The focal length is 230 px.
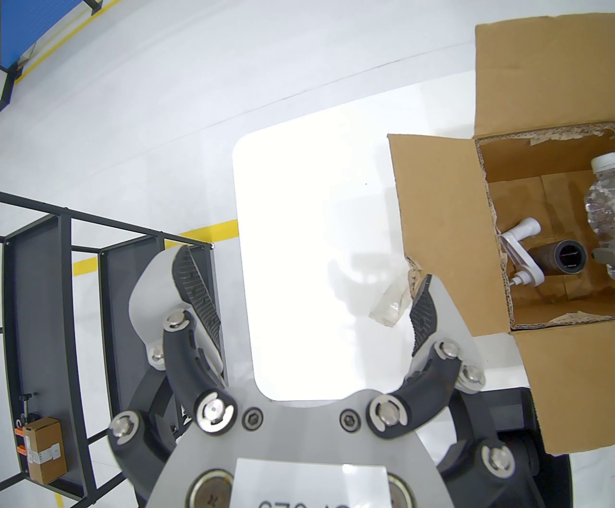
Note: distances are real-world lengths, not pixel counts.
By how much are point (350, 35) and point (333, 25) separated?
135 mm

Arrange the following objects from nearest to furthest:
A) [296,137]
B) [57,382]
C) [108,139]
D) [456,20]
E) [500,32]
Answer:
1. [500,32]
2. [296,137]
3. [57,382]
4. [456,20]
5. [108,139]

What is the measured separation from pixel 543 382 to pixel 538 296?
8.53 inches

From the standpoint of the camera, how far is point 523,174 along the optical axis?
1.222ft

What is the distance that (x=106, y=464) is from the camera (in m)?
1.289

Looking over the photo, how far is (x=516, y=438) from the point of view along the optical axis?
0.624 m

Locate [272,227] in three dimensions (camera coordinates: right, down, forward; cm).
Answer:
(-5.6, -6.6, 49.9)

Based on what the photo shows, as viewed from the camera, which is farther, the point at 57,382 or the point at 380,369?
the point at 57,382

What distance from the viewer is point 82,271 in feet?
4.912

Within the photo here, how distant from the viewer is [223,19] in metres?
1.420

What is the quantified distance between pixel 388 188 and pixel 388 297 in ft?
0.686

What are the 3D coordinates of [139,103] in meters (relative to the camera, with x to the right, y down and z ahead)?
(-1.113, -1.083, 1.522)

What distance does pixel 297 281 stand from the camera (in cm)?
47.3

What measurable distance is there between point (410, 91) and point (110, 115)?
6.891 feet

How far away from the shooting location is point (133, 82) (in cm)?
156.7

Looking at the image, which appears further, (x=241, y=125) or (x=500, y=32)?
(x=241, y=125)

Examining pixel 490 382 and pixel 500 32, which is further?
pixel 490 382

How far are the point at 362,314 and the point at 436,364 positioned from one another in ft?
1.208

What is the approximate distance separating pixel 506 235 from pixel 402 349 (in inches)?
10.26

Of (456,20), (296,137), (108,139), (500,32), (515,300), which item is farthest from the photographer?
(108,139)

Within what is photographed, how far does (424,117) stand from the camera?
441mm

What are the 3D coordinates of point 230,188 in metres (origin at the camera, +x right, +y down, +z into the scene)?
(-0.372, -0.383, 1.250)

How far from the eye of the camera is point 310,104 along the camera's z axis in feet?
3.940
